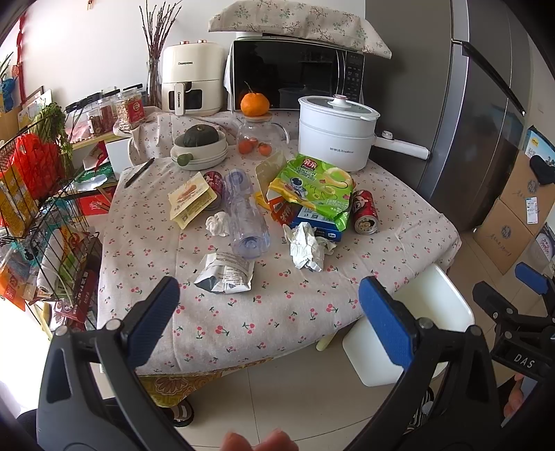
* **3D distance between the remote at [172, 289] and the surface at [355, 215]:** no remote in this image
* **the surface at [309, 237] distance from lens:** 321 millimeters
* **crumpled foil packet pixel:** [225, 272]
